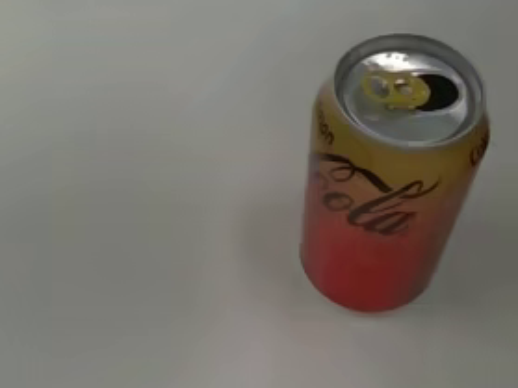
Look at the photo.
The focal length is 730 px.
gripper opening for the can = 6 cm
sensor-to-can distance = 25 cm
